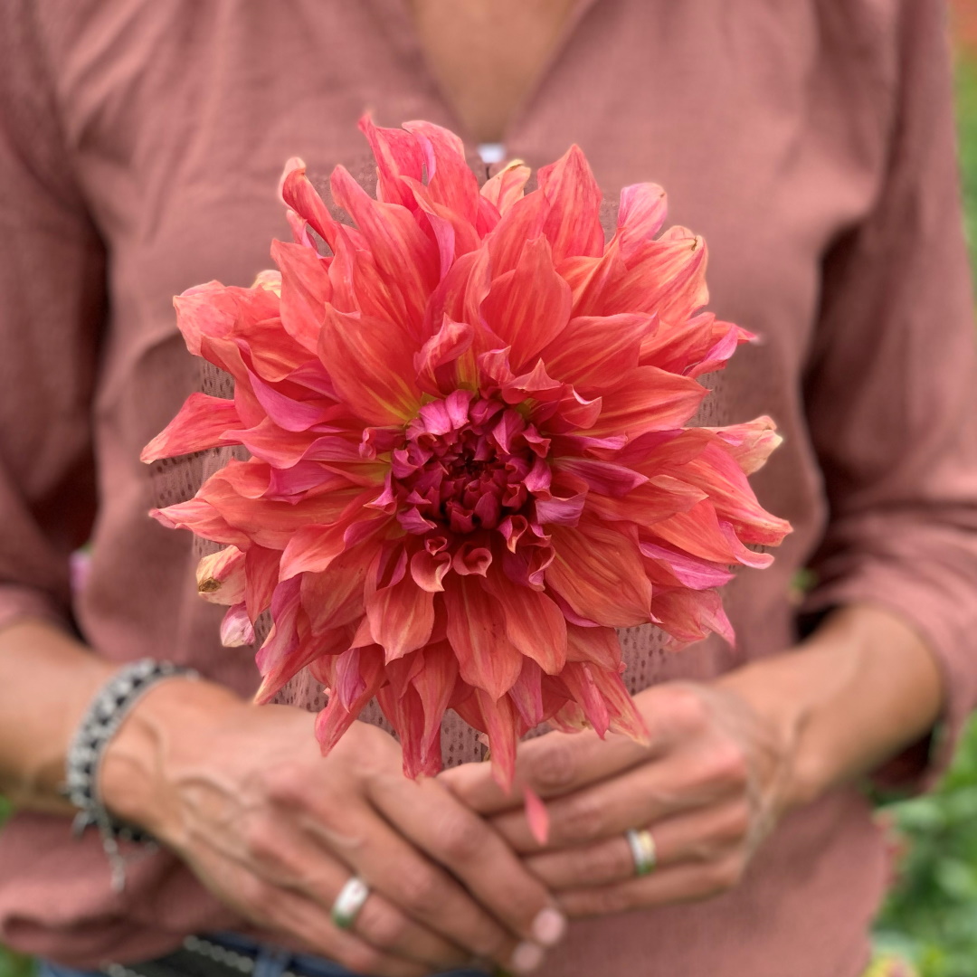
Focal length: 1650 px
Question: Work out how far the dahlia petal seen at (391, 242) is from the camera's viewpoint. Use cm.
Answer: 52.2 centimetres

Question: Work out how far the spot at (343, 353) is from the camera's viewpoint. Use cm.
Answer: 51.0 centimetres

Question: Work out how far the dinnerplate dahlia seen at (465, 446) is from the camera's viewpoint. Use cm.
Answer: 53.9 centimetres

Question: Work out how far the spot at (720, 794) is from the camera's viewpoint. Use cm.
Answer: 77.6 centimetres

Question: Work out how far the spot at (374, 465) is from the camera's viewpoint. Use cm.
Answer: 53.6 centimetres

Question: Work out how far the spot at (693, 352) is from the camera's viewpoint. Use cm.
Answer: 53.5 centimetres

